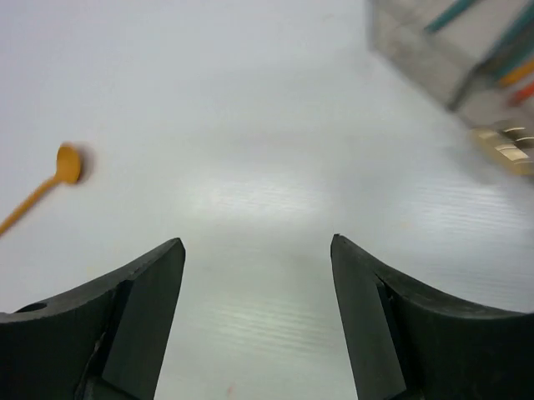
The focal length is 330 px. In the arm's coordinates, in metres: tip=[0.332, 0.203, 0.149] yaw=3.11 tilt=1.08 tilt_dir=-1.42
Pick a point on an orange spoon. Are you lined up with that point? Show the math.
Orange spoon: pixel (69, 158)
Spot straight below the gripper: (313, 251)
Gap right in the image ≈ -0.244 m
Gap up in the image ≈ 0.098 m
Image right, in the arm's axes = (cos(yaw), sin(yaw)) = (cos(3.11), sin(3.11)) = (-1.000, 0.032)
Image up, in the arm's axes = (-sin(yaw), cos(yaw)) = (-0.032, -1.000)
Move = gap right · image right + gap up · image up = -0.244 · (-1.000, 0.032) + 0.098 · (-0.032, -1.000) = (0.241, -0.106) m
Target = tip + move = (0.332, 0.203) + (0.241, -0.106) = (0.573, 0.097) m
Length of the move = √(0.241² + (-0.106)²) = 0.263 m
Lined up (within 0.02 m)? 0.263 ≥ 0.02, so no
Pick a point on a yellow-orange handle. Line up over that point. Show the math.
Yellow-orange handle: pixel (48, 183)
Spot straight below the gripper: (313, 251)
Gap right in the image ≈ -0.287 m
Gap up in the image ≈ 0.079 m
Image right, in the arm's axes = (cos(yaw), sin(yaw)) = (cos(3.11), sin(3.11)) = (-1.000, 0.032)
Image up, in the arm's axes = (-sin(yaw), cos(yaw)) = (-0.032, -1.000)
Move = gap right · image right + gap up · image up = -0.287 · (-1.000, 0.032) + 0.079 · (-0.032, -1.000) = (0.284, -0.088) m
Target = tip + move = (0.332, 0.203) + (0.284, -0.088) = (0.616, 0.115) m
Length of the move = √(0.284² + (-0.088)²) = 0.297 m
Lined up before the move (within 0.02 m)? 0.297 ≥ 0.02, so no
